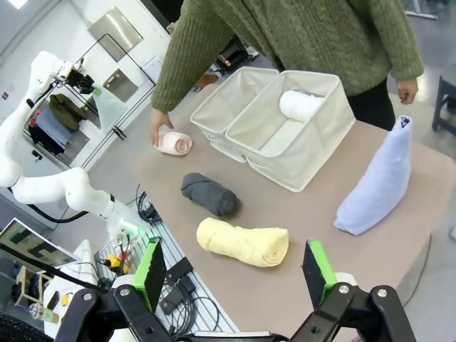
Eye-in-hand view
From where the picture was taken, the periwinkle blue towel located at (380, 189) is about 41.5 cm away.
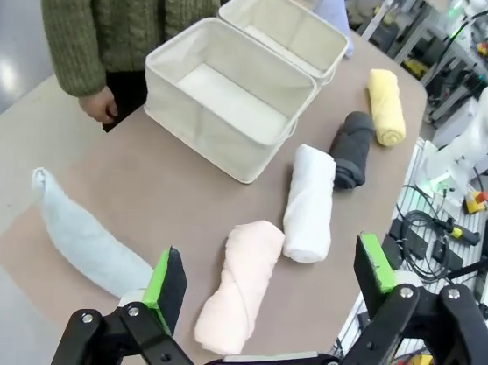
From where the picture was taken, the pale pink roll located at (225, 323) is about 42.0 cm away.
